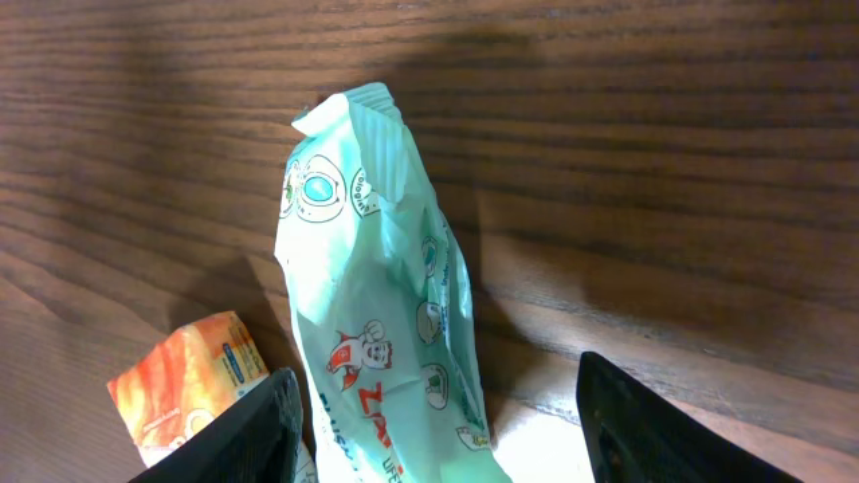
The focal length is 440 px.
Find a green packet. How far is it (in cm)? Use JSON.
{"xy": [368, 254], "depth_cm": 9.4}
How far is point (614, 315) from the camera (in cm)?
11.2
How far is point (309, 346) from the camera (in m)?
0.09
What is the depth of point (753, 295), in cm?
10.0
